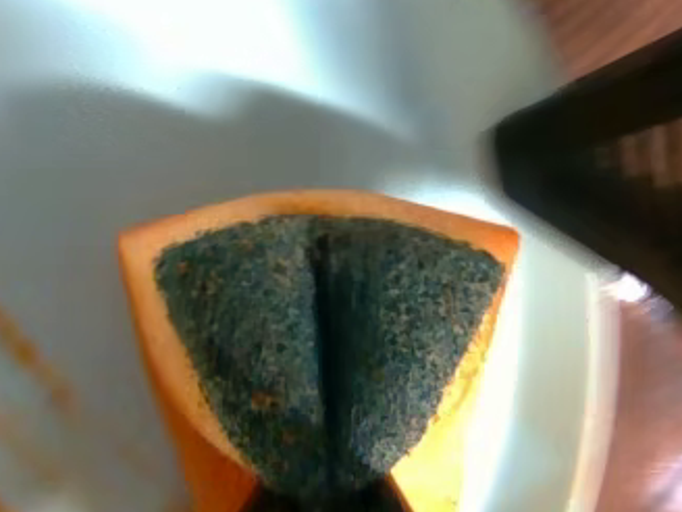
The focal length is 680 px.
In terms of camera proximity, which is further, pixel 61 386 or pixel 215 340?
pixel 61 386

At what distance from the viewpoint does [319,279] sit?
3.44 inches

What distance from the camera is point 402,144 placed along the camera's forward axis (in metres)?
0.138

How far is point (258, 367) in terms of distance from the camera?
0.084 meters

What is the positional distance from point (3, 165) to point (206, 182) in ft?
0.109

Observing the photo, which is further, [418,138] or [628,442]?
[628,442]

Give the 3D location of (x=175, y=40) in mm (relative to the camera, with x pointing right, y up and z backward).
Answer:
(-29, 38, -118)

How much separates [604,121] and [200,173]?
2.63 inches

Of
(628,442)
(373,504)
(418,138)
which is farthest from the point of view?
(628,442)

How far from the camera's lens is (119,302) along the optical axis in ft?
0.366

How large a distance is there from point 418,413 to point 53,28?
8.2 cm

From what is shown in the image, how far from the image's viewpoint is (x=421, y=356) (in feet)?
0.284

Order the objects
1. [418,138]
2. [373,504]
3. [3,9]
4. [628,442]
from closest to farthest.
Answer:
[373,504] → [3,9] → [418,138] → [628,442]

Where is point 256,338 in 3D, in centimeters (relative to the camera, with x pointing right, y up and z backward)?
(-1.1, -1.0, -8.5)

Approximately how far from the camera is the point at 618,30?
19.6 centimetres

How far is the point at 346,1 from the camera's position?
13.0cm

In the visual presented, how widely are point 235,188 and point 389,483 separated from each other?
0.203 feet

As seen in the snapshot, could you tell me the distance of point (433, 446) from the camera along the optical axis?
0.088m

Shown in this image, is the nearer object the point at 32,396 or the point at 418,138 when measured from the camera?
the point at 32,396

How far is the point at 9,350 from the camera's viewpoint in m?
0.103

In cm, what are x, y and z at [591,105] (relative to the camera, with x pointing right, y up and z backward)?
(3.7, 2.3, -10.2)
